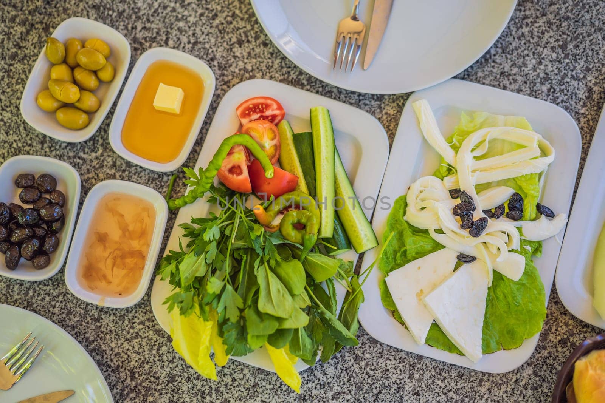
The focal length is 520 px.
<question>Estimate the camera's range to the vegetable platter at (267, 214).</question>
<answer>Approx. 0.451 m</answer>
<question>Estimate the camera's range to the white cheese slice at (462, 307).</question>
<answer>Approx. 0.479 m</answer>
<question>Estimate the camera's range to the bowl of green olives at (75, 79).</question>
<answer>Approx. 0.481 m</answer>
